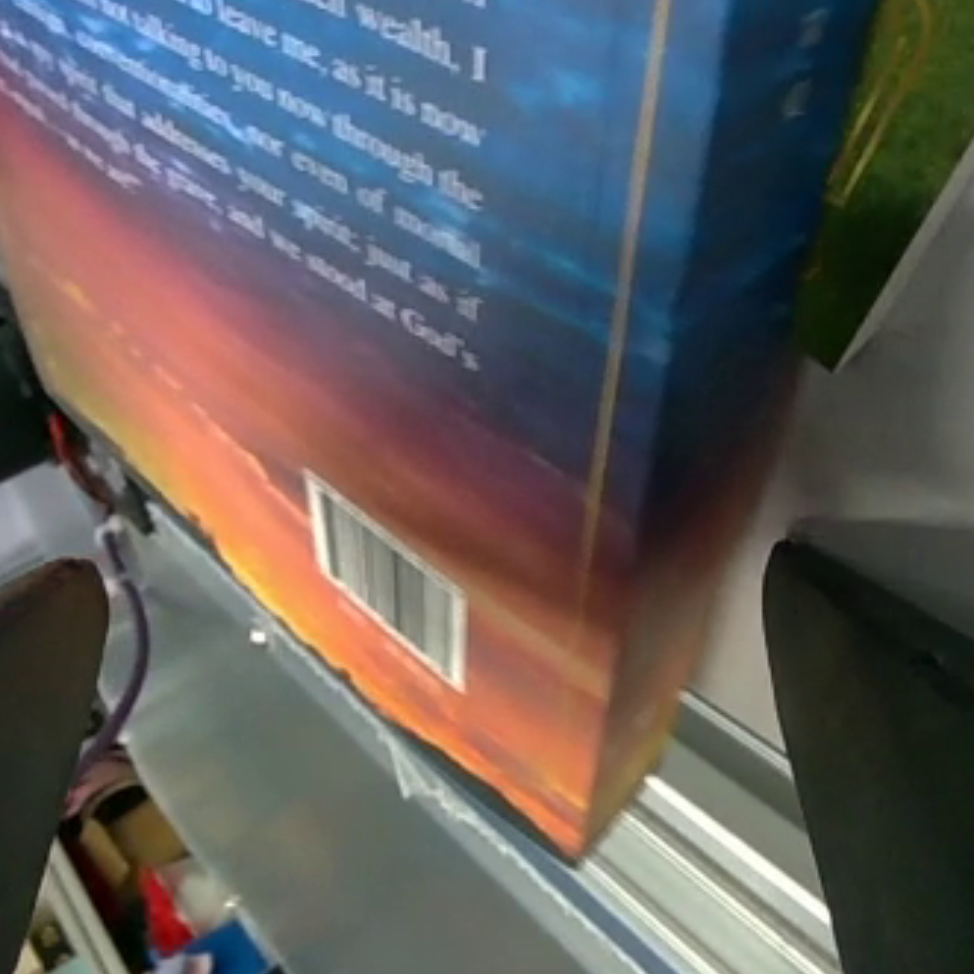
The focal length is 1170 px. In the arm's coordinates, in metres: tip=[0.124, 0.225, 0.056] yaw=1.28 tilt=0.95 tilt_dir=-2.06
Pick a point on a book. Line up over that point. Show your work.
Book: pixel (398, 60)
Spot straight below the gripper: (447, 570)
Gap right in the image ≈ 0.001 m
Gap up in the image ≈ 0.069 m
Image right, in the arm's axes = (cos(yaw), sin(yaw)) = (cos(1.28), sin(1.28)) = (0.287, 0.958)
Image up, in the arm's axes = (-sin(yaw), cos(yaw)) = (-0.958, 0.287)
Move = gap right * image right + gap up * image up = 0.001 * (0.287, 0.958) + 0.069 * (-0.958, 0.287) = (-0.066, 0.021) m
Target = tip + move = (0.124, 0.225) + (-0.066, 0.021) = (0.058, 0.246) m
Distance to move = sqrt((-0.066)^2 + 0.021^2) = 0.069 m
Lined up before the move (within 0.02 m)? 0.069 >= 0.02, so no
